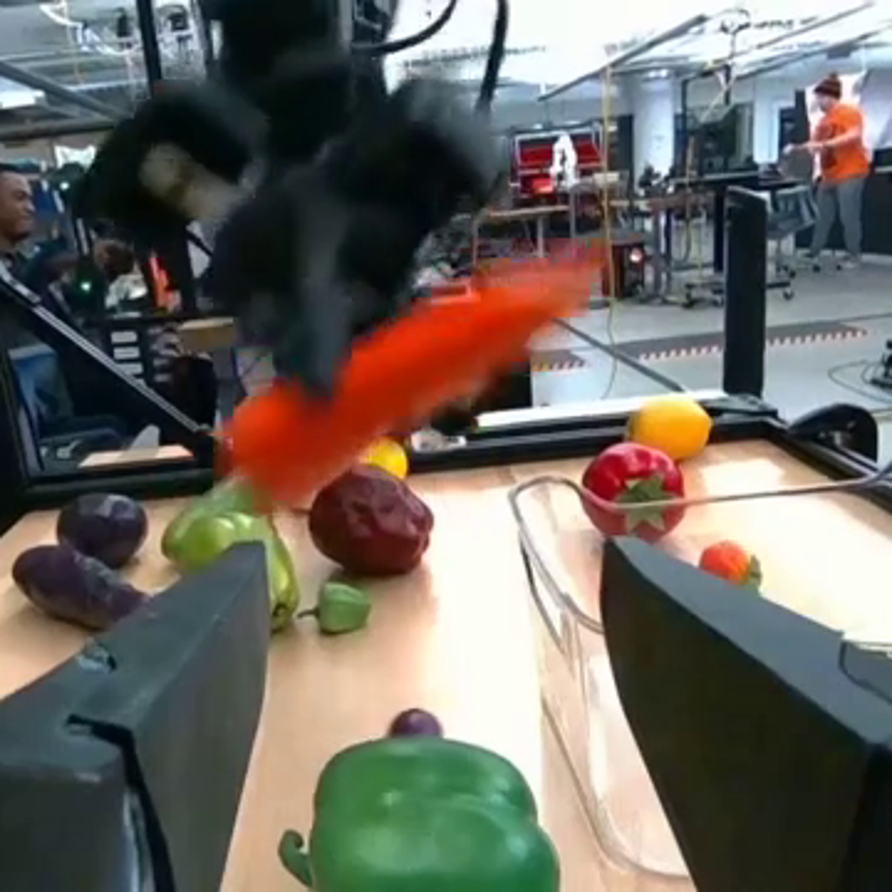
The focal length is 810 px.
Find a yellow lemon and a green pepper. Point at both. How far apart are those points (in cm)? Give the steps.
Yellow lemon: at (667, 424), depth ≈ 70.5 cm
Green pepper: at (427, 816), depth ≈ 24.2 cm
Gap across the image ≈ 28.5 cm
Depth gap = 70.5 − 24.2 = 46.3 cm
Total distance = √(gap across the image² + depth gap²) = √(28.5² + 46.3²) = 54.4 cm
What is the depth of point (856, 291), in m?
4.338
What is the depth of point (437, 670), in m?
0.449
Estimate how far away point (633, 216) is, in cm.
483.0
